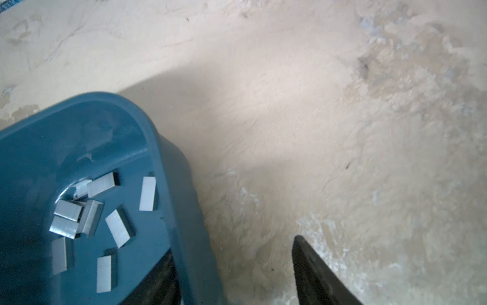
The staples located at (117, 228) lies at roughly 137 millimetres from the camera.
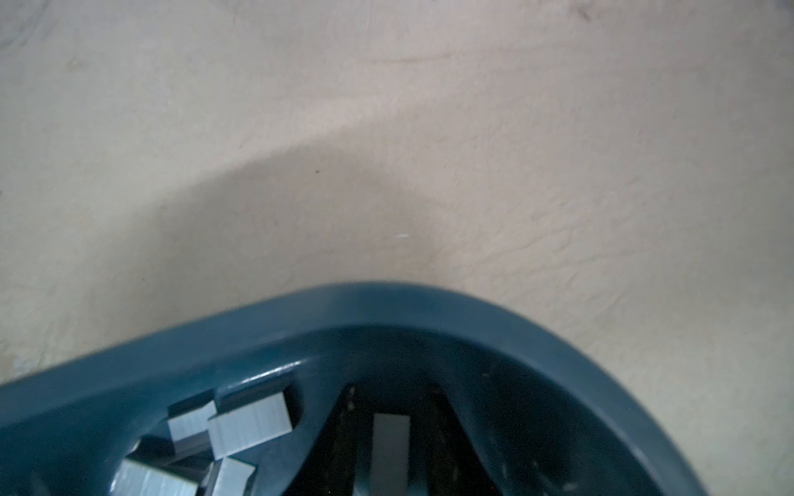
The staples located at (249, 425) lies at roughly 94 millimetres from the camera.
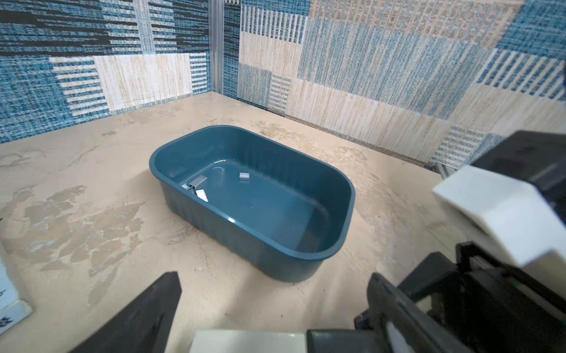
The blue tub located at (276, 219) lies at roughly 279 millimetres from the camera.
